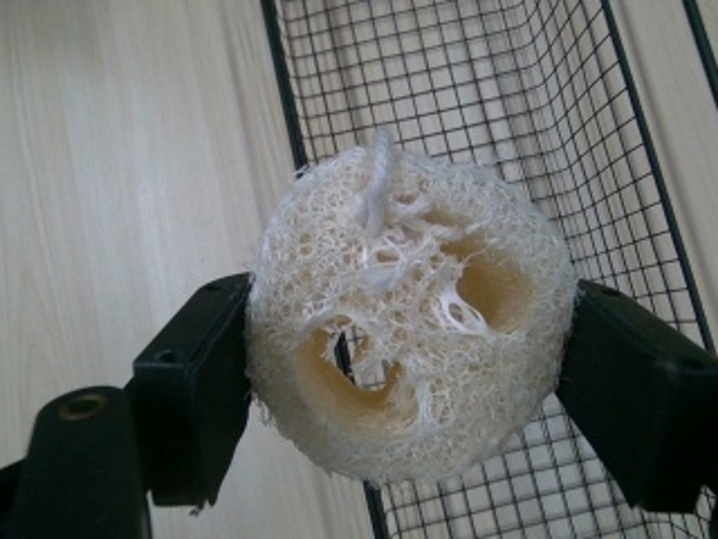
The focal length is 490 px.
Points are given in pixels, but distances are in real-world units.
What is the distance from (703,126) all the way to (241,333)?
31.7 cm

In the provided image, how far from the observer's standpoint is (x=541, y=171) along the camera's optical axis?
28.2 centimetres

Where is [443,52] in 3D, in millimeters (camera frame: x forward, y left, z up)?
(291, -50, 130)

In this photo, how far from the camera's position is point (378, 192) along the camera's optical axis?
68 millimetres

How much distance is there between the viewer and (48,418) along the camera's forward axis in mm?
60

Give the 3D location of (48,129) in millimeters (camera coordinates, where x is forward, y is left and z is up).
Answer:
(287, 185, 84)

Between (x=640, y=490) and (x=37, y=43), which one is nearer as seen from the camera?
(x=640, y=490)

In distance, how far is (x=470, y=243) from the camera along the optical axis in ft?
0.233

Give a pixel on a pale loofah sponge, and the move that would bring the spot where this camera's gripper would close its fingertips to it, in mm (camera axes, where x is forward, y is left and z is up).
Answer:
(409, 342), offset (-40, 1, -4)

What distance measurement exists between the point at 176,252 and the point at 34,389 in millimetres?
108

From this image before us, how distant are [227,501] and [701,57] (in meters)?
0.374

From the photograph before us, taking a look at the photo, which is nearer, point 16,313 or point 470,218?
point 470,218

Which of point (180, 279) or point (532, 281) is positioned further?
point (180, 279)

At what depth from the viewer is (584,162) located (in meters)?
0.281

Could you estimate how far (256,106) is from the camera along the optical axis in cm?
28.9

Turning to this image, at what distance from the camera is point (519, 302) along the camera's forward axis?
2.86 inches

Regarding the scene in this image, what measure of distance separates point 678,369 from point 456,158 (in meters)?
0.234

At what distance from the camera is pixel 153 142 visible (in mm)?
286
